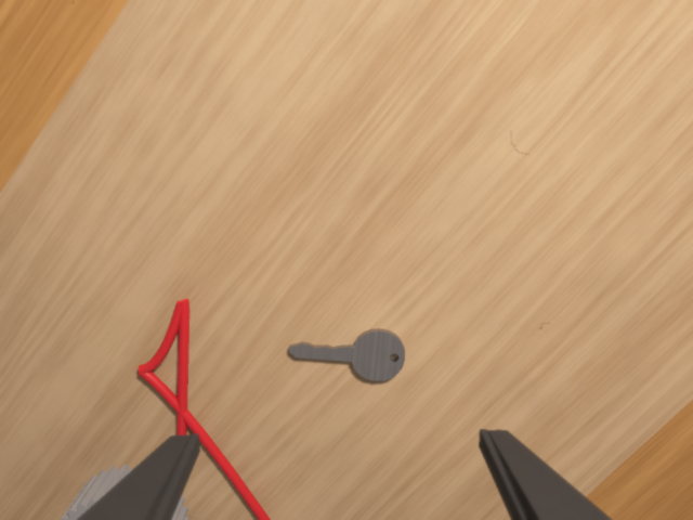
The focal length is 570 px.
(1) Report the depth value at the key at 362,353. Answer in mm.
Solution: Along the camera's viewing axis, the key at 362,353 is 243 mm out.
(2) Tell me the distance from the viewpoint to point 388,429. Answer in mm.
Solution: From the viewpoint of this photo, point 388,429 is 257 mm away.
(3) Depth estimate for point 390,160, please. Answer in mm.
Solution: Point 390,160 appears at a camera distance of 226 mm.
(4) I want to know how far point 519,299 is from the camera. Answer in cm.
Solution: From the lens, point 519,299 is about 24.0 cm away.
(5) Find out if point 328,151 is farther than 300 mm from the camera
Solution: No
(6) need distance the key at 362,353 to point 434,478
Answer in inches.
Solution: As the crow flies, the key at 362,353 to point 434,478 is 2.9 in.
